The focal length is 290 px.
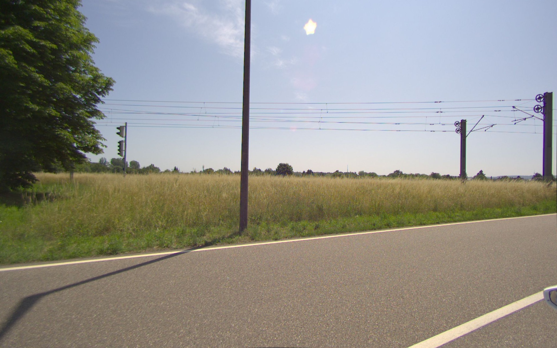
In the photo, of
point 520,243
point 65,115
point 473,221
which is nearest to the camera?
point 520,243

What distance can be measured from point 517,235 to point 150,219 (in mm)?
9505

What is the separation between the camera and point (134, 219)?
287 inches

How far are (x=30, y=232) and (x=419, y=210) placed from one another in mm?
12151

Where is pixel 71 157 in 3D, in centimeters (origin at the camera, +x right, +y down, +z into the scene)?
(-898, -77, 1228)

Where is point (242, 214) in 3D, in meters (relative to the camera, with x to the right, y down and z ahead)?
(-0.96, 0.94, 7.27)

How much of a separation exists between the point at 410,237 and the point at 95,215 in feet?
25.6

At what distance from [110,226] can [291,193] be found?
6.26m

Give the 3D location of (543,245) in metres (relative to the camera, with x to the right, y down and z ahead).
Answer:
(5.78, 1.47, 6.28)

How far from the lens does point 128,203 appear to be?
924 cm

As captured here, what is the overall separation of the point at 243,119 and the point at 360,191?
22.6ft

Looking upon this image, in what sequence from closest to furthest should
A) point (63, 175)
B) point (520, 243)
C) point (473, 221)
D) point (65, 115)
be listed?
1. point (520, 243)
2. point (473, 221)
3. point (65, 115)
4. point (63, 175)

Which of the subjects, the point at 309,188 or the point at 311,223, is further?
the point at 309,188

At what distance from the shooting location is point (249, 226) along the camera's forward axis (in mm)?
6929

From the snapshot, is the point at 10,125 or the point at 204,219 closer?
the point at 204,219

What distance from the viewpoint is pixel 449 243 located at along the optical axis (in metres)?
6.32

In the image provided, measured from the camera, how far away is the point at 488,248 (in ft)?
19.4

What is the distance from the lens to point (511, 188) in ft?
54.4

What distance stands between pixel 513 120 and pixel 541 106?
96.2 inches

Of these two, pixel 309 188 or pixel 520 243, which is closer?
pixel 520 243

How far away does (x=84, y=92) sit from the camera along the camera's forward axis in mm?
12584

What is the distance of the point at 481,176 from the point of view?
1811cm

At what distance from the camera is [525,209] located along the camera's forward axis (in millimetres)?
12370
